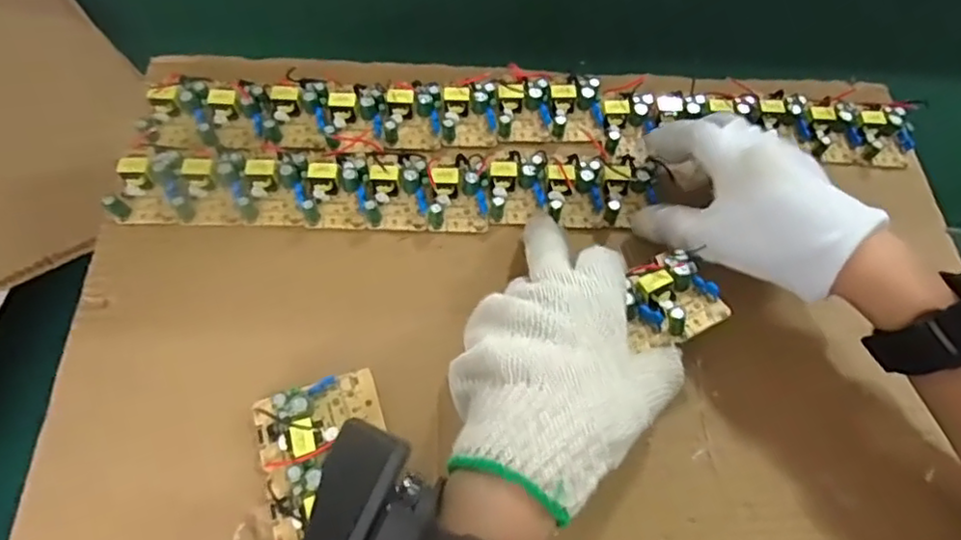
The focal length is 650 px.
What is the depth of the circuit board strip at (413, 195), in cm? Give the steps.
Edge pixels: (107, 195), (659, 195)
Physical size ≈ 32.6 cm
Apparent size = 659 - 107 = 552 px
Depth = focal length · physical size / apparent size = 650 · 32.6 / 552 = 38.4 cm
